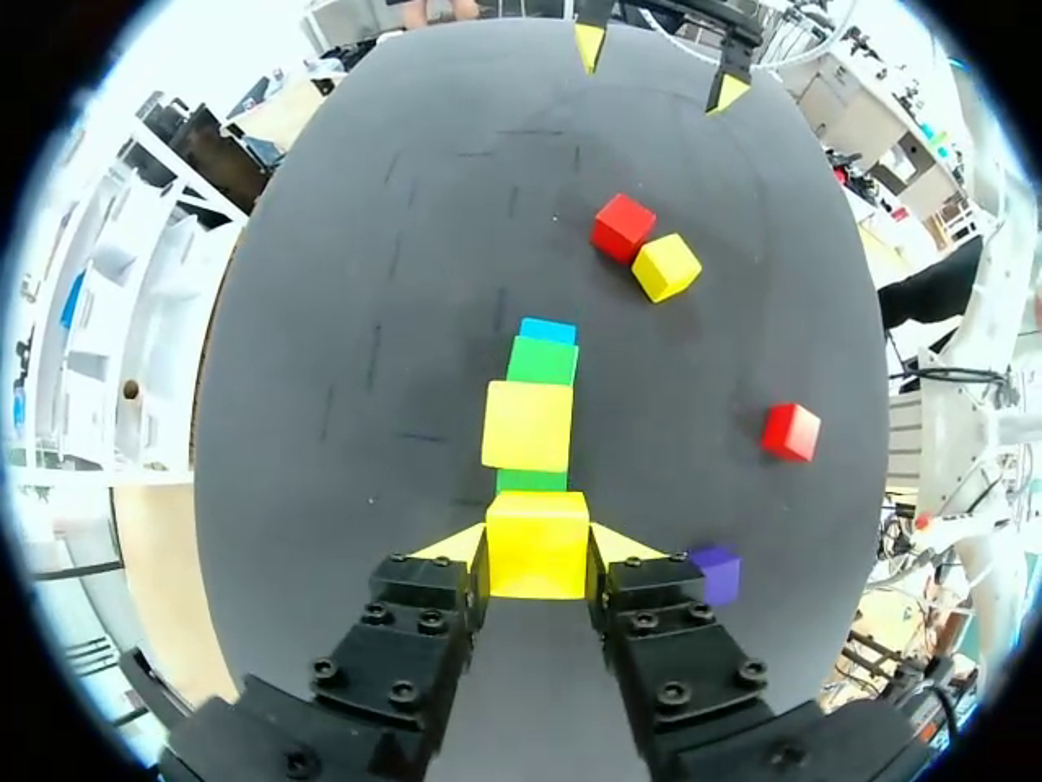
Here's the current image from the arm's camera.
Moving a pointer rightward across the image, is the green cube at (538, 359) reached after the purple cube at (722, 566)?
no
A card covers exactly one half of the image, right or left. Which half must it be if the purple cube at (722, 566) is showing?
left
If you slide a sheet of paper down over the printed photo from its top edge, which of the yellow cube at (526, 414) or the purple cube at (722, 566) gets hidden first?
the yellow cube
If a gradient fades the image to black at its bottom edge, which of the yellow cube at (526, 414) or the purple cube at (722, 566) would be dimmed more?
the purple cube
